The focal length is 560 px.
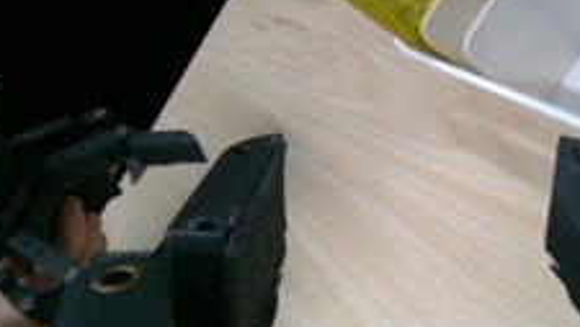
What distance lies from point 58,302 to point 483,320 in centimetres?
20.5

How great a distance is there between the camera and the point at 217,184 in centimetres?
8.3

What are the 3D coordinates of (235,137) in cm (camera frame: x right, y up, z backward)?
(-4.0, 2.0, -43.4)

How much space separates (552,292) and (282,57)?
0.279m

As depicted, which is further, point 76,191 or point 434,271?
point 76,191

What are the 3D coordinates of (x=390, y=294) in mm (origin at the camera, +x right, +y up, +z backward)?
(48, -62, -264)

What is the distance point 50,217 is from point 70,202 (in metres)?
0.016

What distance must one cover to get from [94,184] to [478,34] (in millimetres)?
249

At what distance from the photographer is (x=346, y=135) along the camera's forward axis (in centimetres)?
33.4

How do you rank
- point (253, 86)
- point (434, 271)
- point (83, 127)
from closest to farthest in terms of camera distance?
point (434, 271), point (83, 127), point (253, 86)

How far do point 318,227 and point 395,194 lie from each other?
57 millimetres

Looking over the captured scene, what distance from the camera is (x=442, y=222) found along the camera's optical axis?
0.256 m

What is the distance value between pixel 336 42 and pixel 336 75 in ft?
0.096

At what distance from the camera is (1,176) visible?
328 millimetres

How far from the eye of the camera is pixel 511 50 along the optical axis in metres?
0.212

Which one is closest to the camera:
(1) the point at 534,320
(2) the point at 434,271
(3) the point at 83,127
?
(1) the point at 534,320

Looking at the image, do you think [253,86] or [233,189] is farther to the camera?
[253,86]

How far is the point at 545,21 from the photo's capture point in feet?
0.699

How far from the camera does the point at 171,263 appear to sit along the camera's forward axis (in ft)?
0.236

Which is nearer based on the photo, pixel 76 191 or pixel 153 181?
pixel 76 191

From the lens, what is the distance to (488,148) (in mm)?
250

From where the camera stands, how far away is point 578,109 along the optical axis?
221 mm

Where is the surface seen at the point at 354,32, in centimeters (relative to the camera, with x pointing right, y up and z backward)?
(4.3, 8.7, -36.7)
